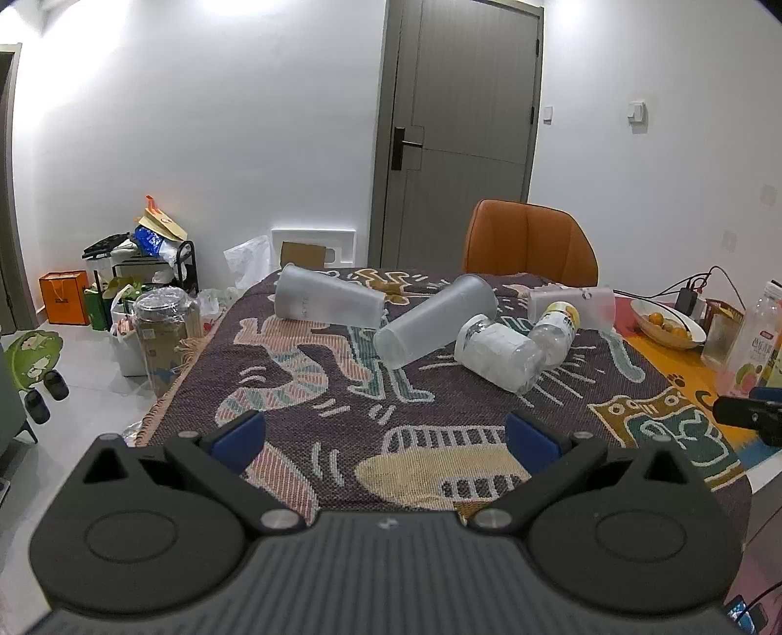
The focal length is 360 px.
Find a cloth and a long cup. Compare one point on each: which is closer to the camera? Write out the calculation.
Cloth: pixel (357, 435), depth ≈ 34.2 cm
Long cup: pixel (427, 327), depth ≈ 45.1 cm
Depths: 34.2 < 45.1
Closer to the camera: cloth
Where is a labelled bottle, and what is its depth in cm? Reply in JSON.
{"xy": [557, 325], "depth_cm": 45.9}
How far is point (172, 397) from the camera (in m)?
0.355
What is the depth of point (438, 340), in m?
0.468
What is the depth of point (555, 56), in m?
1.373
